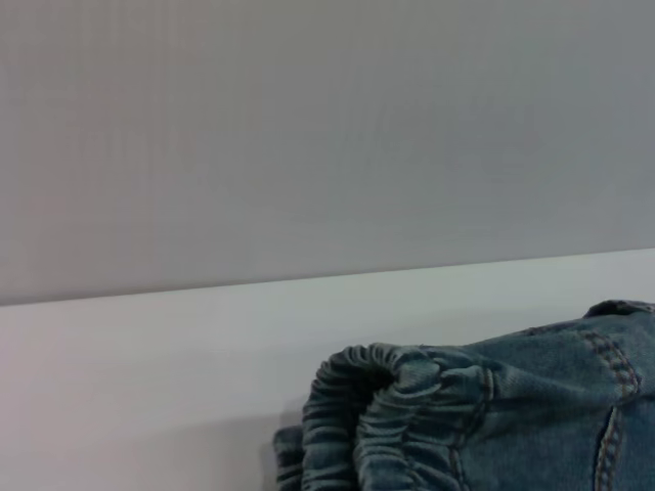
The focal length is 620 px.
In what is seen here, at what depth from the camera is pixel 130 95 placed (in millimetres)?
263

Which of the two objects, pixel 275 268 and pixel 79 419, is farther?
pixel 275 268

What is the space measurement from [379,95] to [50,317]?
0.188 meters

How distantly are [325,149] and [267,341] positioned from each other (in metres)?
0.098

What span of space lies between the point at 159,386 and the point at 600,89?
10.55 inches

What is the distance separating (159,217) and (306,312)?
0.291 ft

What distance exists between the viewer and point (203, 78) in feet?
0.876

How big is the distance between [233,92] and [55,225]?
10.3 cm

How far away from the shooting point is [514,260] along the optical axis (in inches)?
15.56

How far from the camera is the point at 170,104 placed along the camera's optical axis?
27.0cm

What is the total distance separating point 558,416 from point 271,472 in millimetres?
113

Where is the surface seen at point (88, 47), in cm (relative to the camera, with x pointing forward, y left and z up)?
(24.8, 9.1, 7.9)

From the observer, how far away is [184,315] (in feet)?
1.023

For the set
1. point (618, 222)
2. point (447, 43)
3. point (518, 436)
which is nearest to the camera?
point (518, 436)

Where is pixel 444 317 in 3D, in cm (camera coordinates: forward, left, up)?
(33.8, -6.7, -3.7)

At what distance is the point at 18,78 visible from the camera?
0.808ft

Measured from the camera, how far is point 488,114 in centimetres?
32.1

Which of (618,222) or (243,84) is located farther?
(618,222)

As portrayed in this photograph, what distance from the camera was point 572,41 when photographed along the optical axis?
1.013 ft

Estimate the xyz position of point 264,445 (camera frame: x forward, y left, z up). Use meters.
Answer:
(0.263, 0.024, -0.083)

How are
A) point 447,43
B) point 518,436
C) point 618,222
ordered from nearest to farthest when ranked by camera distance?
point 518,436 → point 447,43 → point 618,222

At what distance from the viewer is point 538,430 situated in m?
0.223

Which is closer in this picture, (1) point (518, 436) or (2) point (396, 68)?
(1) point (518, 436)
